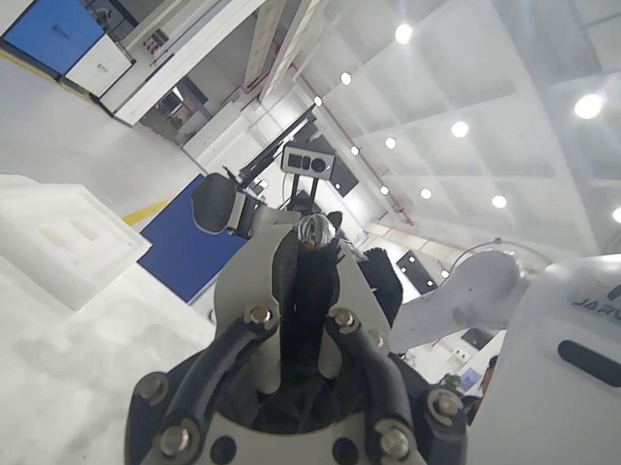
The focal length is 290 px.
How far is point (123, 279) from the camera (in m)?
0.55
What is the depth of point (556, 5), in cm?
219.7
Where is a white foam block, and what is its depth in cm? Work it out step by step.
Location: (57, 233)
Endpoints: (1, 186), (113, 280)
Apparent span = sqrt((113 - 1)**2 + (280 - 186)**2) = 146 px
Actual span ~ 20.5 cm
Distance from the camera = focal length * actual span / apparent span = 290 * 20.5 / 146 = 40.7 cm
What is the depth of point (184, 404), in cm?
6.4
